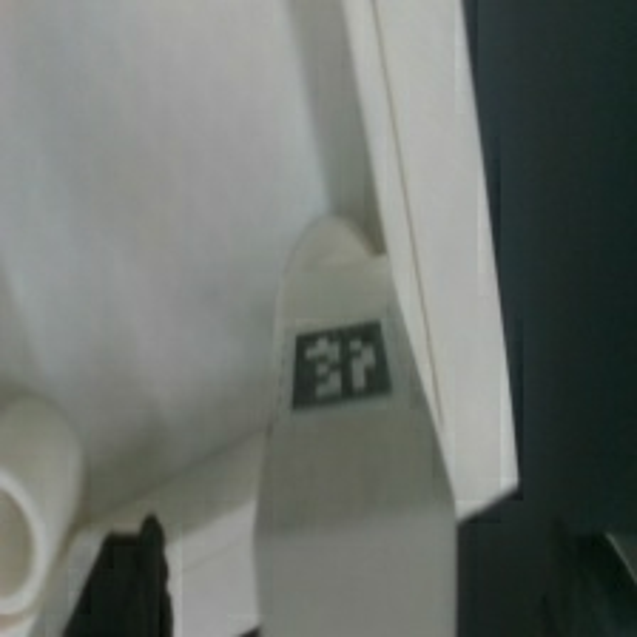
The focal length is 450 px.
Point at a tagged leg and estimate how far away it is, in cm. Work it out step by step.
Pixel: (345, 399)
Endpoints: (271, 427), (433, 427)
Size in the image = 433 − 271 = 162 px
Physical size ≈ 2.9 cm
Depth = focal length × physical size / size in the image = 450 × 2.9 / 162 = 8.1 cm
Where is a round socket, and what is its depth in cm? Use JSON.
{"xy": [24, 527], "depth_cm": 15.4}
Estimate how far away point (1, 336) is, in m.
0.16
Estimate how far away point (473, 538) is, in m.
0.18
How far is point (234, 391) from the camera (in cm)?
16.0
